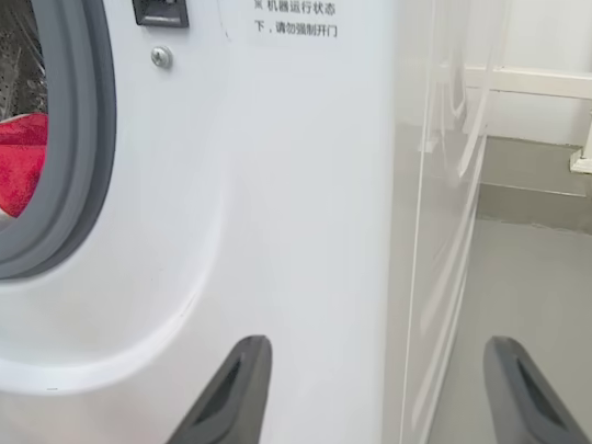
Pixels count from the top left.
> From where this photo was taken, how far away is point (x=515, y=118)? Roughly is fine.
114 cm
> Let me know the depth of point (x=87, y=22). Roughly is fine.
24 cm
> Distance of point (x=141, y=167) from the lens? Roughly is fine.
27 cm
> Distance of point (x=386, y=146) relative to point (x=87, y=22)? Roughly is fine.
14 cm
